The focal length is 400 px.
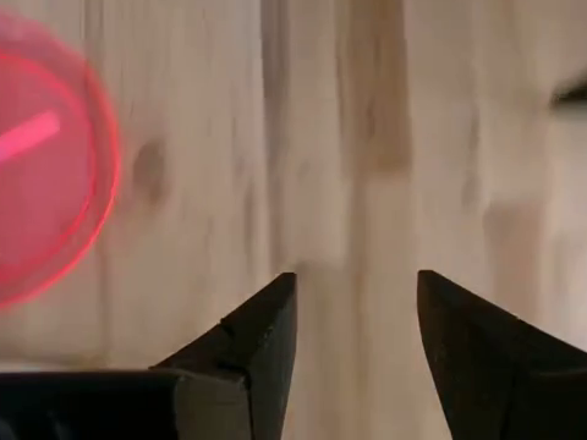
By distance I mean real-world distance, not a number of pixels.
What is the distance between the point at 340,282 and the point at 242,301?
2.27 inches

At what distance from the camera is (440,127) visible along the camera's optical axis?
0.238 m

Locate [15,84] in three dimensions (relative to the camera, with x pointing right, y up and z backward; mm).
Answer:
(-153, 75, -229)

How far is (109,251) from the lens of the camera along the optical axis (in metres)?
0.229

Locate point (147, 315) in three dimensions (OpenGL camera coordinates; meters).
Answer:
(-0.082, -0.054, -0.230)

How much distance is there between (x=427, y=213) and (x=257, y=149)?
4.28 inches

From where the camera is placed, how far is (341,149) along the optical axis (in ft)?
0.772

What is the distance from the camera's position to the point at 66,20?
0.231 m

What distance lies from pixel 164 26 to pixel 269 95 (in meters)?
0.072

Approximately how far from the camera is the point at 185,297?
230mm

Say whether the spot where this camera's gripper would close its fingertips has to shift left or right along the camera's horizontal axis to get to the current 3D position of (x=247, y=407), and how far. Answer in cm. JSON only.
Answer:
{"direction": "left", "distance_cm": 2.5}

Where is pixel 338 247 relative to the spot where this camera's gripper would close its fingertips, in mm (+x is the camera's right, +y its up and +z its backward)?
(9, 3, -126)

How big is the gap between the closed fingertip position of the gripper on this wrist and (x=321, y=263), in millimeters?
125

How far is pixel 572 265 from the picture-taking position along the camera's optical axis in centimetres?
24.0

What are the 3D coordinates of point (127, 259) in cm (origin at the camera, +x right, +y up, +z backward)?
(-9.3, -2.2, -22.9)

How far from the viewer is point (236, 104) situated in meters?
0.233

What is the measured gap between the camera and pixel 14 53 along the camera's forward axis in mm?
229

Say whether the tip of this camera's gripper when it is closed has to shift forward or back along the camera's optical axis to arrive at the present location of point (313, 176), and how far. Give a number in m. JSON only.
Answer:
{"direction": "forward", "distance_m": 0.126}

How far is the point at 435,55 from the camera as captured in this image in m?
0.239

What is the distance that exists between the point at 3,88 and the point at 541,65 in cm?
31.9

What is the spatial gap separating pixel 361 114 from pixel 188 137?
0.334 feet

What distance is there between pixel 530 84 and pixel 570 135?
0.041 metres
